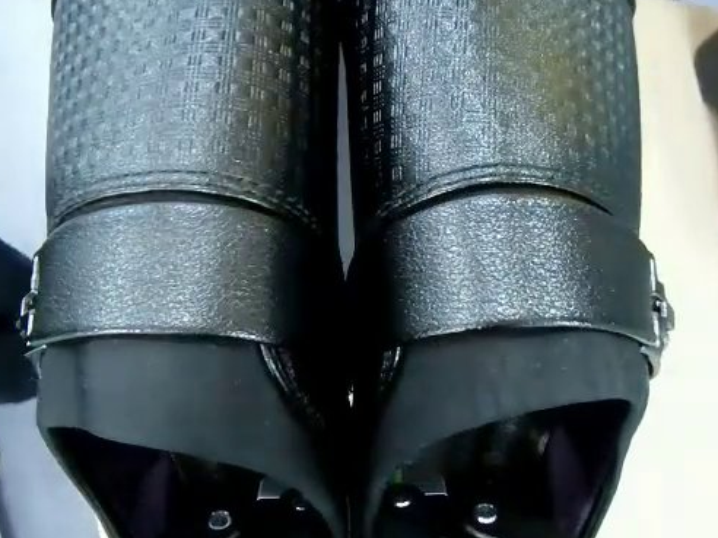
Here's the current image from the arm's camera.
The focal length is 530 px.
**In this picture, how far from the camera is the textured uppers at x=190, y=111?
1: 18.0 centimetres
2: 9.5 centimetres**
2

**camera to point x=291, y=293 distance pls
1: 4.9 centimetres
2: 9.8 centimetres
3: 19.8 centimetres
4: 39.9 centimetres**
2

**Estimate the distance that separates point x=94, y=382 and the textured uppers at x=190, y=111.
1: 1.2 centimetres
2: 5.4 centimetres
3: 3.3 centimetres
4: 2.0 centimetres**
2

**how far away is point x=511, y=303 from the camera in this shot
1: 2.6 centimetres
2: 4.9 centimetres
3: 9.1 centimetres
4: 17.0 centimetres**
3

**What's the z-distance of point x=94, y=382 from the camera?
1: 8.7 centimetres
2: 16.2 centimetres
3: 2.5 centimetres
4: 4.7 centimetres**
1

**Which of these is closer to the viewer: point x=248, y=104 or point x=672, y=50?
1: point x=248, y=104
2: point x=672, y=50**
1

